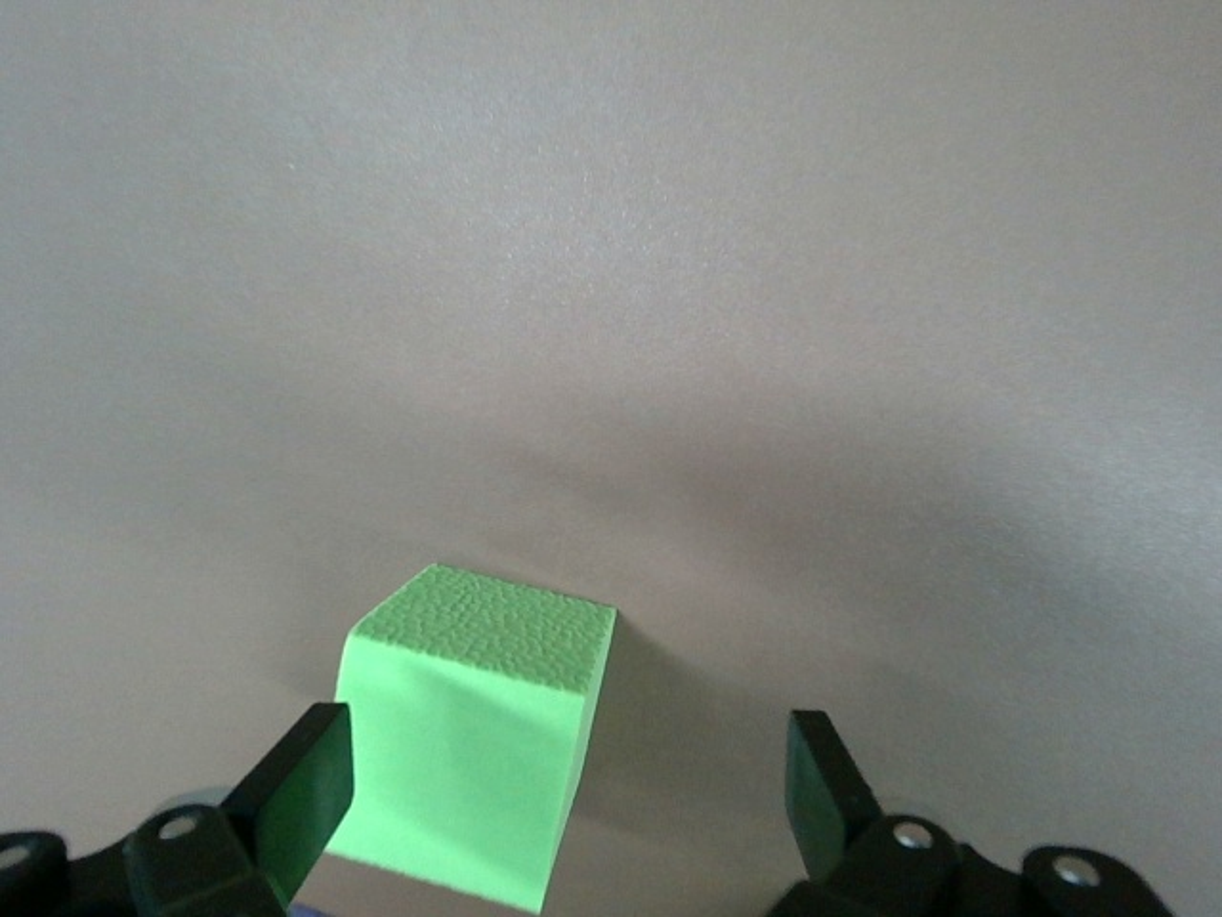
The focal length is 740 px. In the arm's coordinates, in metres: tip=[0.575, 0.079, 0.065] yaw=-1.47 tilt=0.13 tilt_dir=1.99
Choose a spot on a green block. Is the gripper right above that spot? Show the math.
Green block: pixel (468, 738)
Spot straight below the gripper: (571, 743)
Gap right in the image ≈ -0.023 m
Gap up in the image ≈ 0.000 m
Image right, in the arm's axes = (cos(yaw), sin(yaw)) = (cos(-1.47), sin(-1.47)) = (0.101, -0.995)
Image up, in the arm's axes = (-sin(yaw), cos(yaw)) = (0.995, 0.101)
Move = gap right × image right + gap up × image up = -0.023 × (0.101, -0.995) + 0.000 × (0.995, 0.101) = (-0.002, 0.023) m
Target = tip + move = (0.575, 0.079) + (-0.002, 0.023) = (0.573, 0.102) m
Length of the move = √((-0.002)² + 0.023²) = 0.023 m
Lined up (within 0.02 m)? 0.023 ≥ 0.02, so no
